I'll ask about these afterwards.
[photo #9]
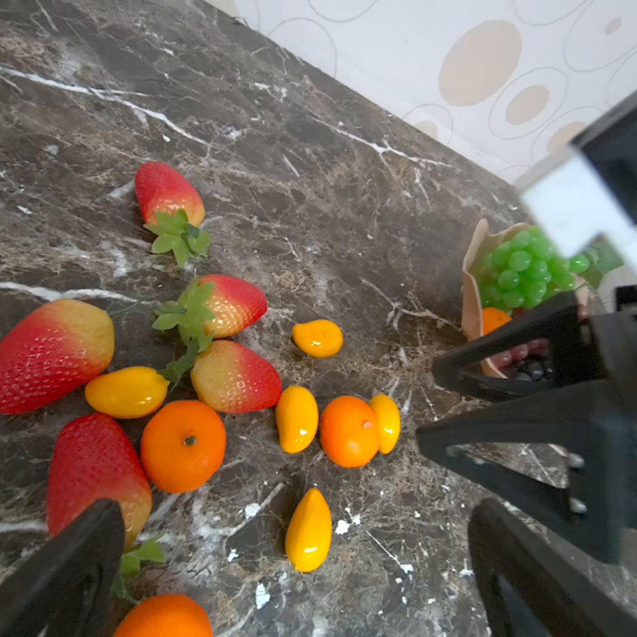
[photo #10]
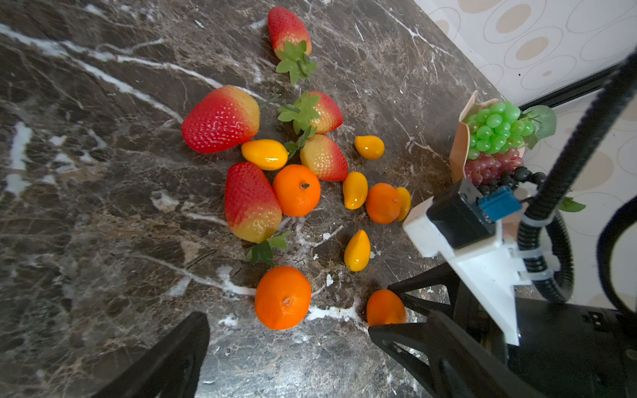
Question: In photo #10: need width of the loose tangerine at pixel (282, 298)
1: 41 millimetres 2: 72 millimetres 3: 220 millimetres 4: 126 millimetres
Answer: 1

